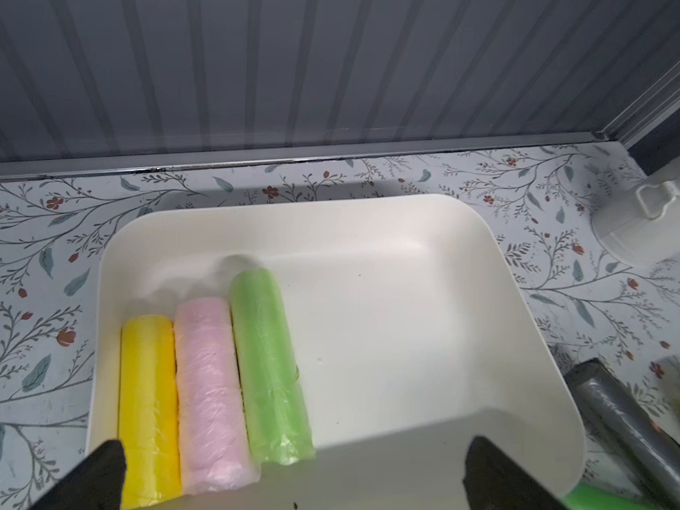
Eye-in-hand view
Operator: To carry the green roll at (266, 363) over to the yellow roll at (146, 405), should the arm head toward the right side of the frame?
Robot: no
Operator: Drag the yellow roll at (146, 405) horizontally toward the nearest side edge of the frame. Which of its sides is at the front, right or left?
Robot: left
